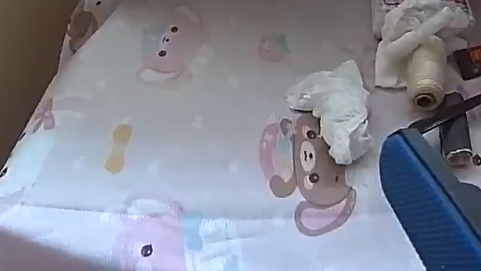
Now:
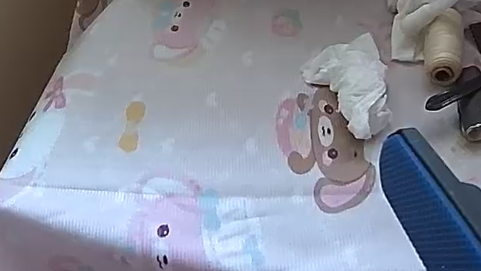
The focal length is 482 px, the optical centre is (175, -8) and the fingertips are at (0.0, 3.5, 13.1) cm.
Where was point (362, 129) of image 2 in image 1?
[343, 154]
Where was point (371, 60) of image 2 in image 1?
[354, 87]
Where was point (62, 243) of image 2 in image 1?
[50, 260]
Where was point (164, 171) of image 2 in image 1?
[149, 192]
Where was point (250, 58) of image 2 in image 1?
[236, 82]
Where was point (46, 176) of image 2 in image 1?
[34, 195]
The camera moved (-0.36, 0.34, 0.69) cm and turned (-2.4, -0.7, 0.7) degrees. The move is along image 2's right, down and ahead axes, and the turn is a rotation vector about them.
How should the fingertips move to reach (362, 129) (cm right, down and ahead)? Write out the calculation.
Same point in image 1: (343, 154)
Lens distortion: large, but it mostly cancels out here
Without the rotation = (343, 154) rotated by (2.4, 0.7, -0.7) degrees = (349, 130)
Shift in x = 349 - 362 = -13 px
Pixels from centre = 349 - 175 = 174 px
Depth = (focal length * move right - pixels from centre * move ahead) / shift = (482 * (-0.36) - 174 * 0.69) / (-13) = (-173.52 - 120.06) / (-13) = -293.58 / (-13) = 22.6 cm
Right of the camera ≈ 9.5 cm
Down from the camera ≈ 7.0 cm
Offset = (right, down, depth) - fingertips = (9.5, 7.0, 22.6) - (0.0, 3.5, 13.1) = (9.5, 3.5, 9.5) cm
If I closed now, would that point be between the fingertips? no
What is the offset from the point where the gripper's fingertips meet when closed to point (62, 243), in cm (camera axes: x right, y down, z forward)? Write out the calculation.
Same point in image 1: (50, 260)
Lens distortion: too large to triangulate
Depth by eye ≈ 20.7 cm
Right of the camera ≈ -5.5 cm
Down from the camera ≈ 12.2 cm
Offset = (right, down, depth) - fingertips = (-5.5, 12.2, 20.7) - (0.0, 3.5, 13.1) = (-5.5, 8.7, 7.6) cm
If I closed now, would that point be between the fingertips? no
